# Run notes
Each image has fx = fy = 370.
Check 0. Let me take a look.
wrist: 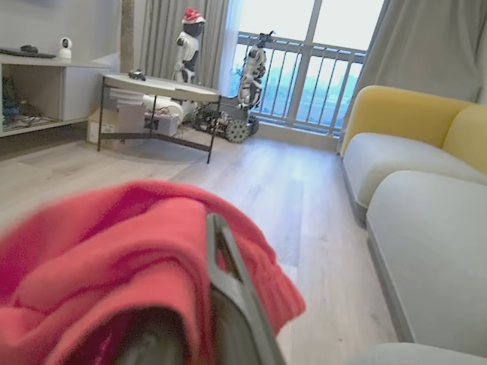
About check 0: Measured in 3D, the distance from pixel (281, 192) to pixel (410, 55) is 2.0 meters.
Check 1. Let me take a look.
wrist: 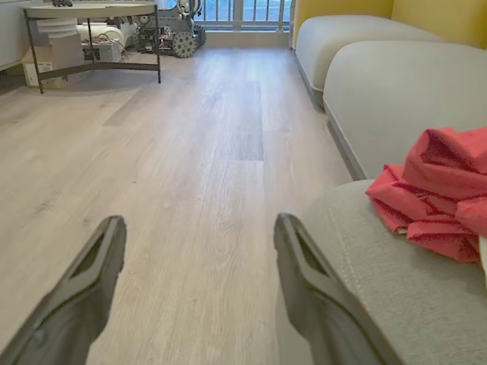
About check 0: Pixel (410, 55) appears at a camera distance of 3.3 meters.
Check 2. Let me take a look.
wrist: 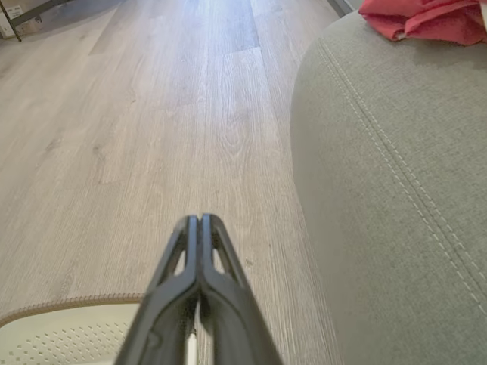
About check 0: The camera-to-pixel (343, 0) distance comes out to 3.6 meters.
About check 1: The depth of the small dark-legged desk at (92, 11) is 2.0 meters.
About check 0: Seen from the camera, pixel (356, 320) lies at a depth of 1.2 meters.
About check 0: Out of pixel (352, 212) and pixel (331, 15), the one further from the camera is pixel (331, 15).
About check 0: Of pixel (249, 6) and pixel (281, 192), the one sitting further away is pixel (249, 6).
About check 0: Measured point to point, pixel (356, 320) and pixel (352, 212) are 1.0 meters apart.
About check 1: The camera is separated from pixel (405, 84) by 1.0 meters.
